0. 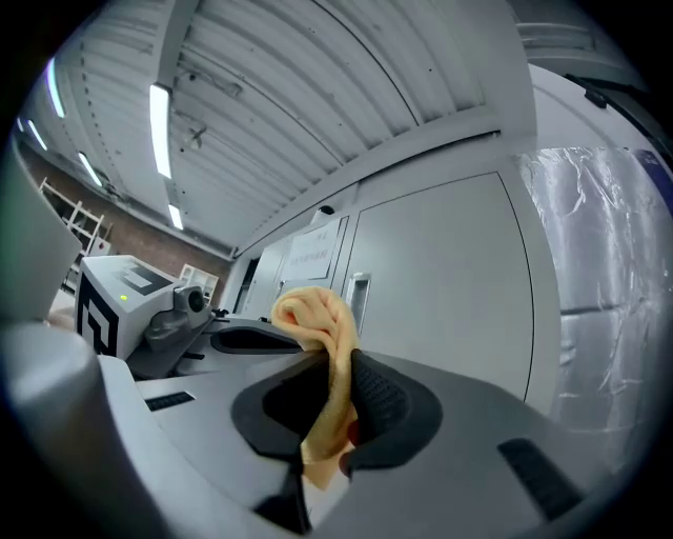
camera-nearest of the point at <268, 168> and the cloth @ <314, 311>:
the cloth @ <314, 311>
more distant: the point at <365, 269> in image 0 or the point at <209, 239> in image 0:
the point at <209, 239> in image 0
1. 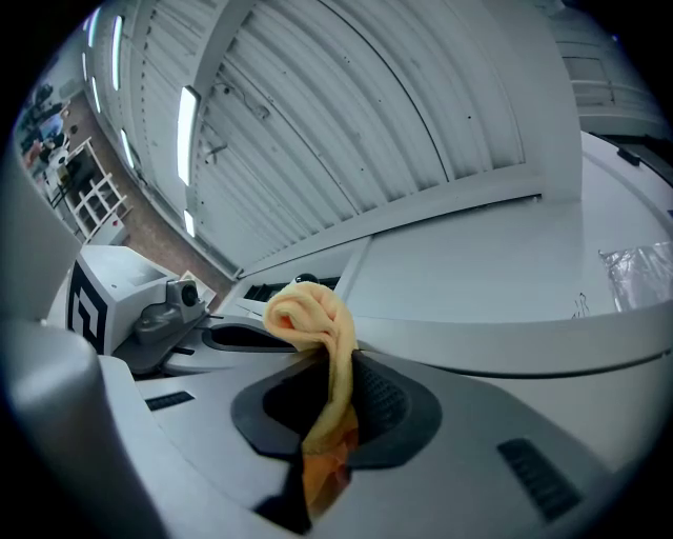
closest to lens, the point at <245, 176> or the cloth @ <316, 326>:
the cloth @ <316, 326>
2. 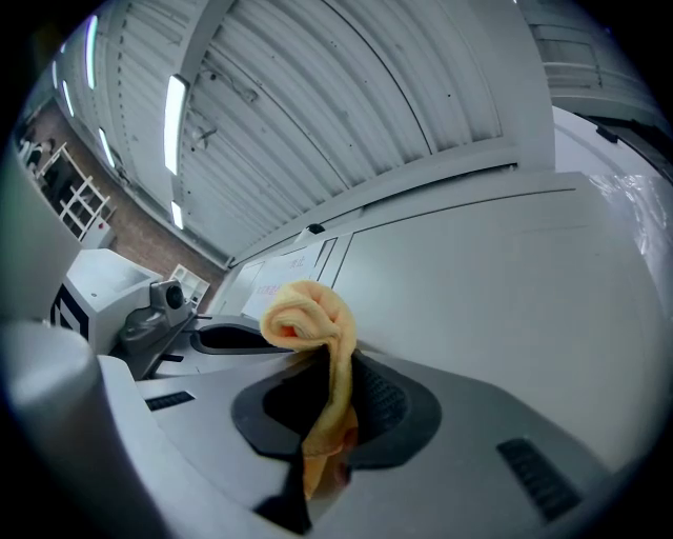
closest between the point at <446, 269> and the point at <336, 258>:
the point at <446, 269>
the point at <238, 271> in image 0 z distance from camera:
3.9 metres
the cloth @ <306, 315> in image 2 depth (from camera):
0.1 metres
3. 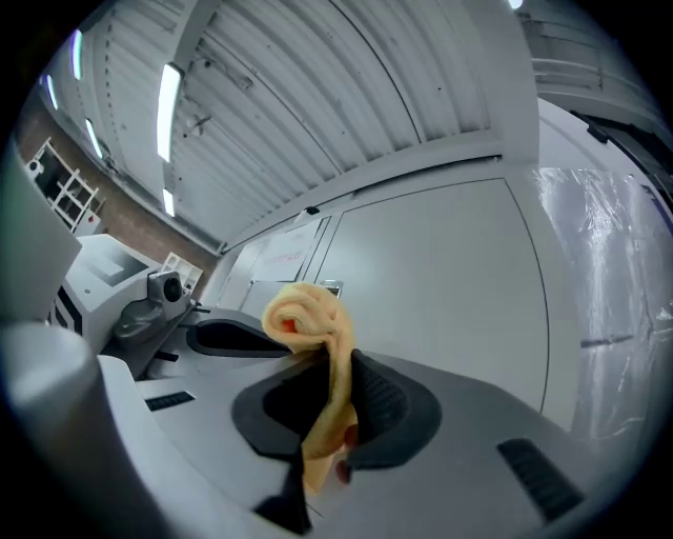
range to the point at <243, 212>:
2.4 metres
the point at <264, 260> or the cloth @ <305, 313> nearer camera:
the cloth @ <305, 313>
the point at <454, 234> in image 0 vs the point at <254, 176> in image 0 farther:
the point at <254, 176> in image 0
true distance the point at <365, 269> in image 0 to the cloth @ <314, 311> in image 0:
0.2 metres
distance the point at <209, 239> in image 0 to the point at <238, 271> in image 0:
1.6 metres
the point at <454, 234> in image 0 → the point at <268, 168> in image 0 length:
2.0 metres
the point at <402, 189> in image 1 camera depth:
1.0 metres
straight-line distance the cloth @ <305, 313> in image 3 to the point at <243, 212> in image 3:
3.0 metres
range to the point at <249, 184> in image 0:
1.8 metres
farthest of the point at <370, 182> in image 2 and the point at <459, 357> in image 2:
the point at <370, 182> in image 2
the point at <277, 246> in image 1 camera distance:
2.4 metres
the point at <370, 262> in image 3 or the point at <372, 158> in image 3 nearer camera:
the point at <370, 262> in image 3
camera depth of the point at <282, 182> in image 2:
1.5 metres
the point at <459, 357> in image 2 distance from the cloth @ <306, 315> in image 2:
0.1 metres
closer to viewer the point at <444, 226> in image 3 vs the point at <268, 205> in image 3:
the point at <444, 226> in image 3
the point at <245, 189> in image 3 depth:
1.9 metres
